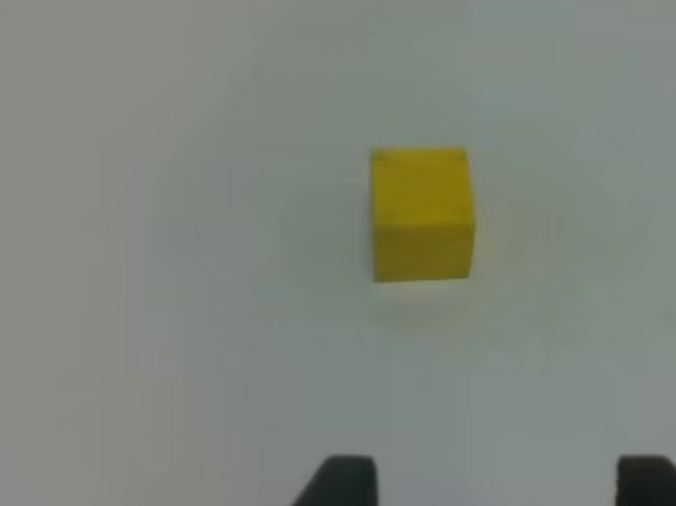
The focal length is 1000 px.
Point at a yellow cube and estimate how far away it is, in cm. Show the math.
Position in the image: (421, 186)
Endpoints: (421, 150), (425, 280)
Span in pixels = √((425 - 421)² + (280 - 150)²) = 130 px
Real span ≈ 5.1 cm
Depth = focal length × real span / span in pixels = 1000 × 5.1 / 130 = 39.2 cm
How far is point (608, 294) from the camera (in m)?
0.405
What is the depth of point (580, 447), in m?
0.362
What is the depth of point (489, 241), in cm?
41.7
